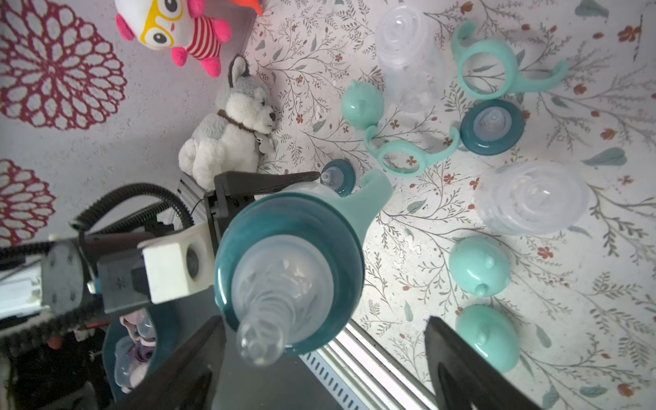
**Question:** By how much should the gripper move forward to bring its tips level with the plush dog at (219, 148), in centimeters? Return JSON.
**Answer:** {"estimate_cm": 36.6}

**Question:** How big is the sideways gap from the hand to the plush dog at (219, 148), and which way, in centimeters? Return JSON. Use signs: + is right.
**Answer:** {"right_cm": -20.3}

